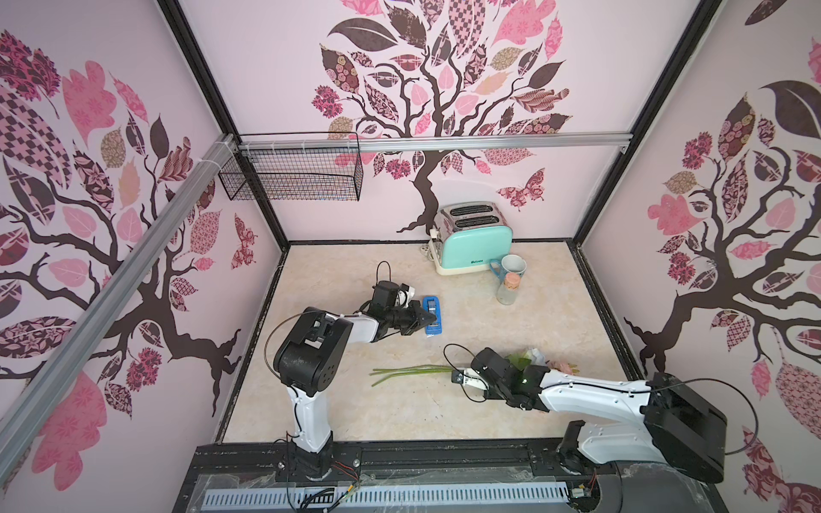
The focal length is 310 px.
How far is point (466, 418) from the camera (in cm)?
82.1
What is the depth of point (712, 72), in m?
0.767
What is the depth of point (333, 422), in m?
0.824
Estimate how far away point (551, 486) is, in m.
0.726
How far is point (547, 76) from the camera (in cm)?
82.6
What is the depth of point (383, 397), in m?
0.862
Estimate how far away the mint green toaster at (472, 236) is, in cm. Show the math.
Actual span ≈ 24.6 cm
Edges: (472, 201), (472, 272)
Apparent span = 272 − 201 = 71 px
Depth = focal length × actual span / apparent span = 310 × 24.6 / 71 = 107.4 cm
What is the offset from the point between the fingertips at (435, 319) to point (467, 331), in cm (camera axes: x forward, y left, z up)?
4.7, -10.3, -4.4
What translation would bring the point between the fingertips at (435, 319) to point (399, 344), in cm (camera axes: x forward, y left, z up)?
1.9, 11.2, -8.1
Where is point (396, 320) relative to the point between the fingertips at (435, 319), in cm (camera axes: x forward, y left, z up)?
-9.4, 11.4, 1.2
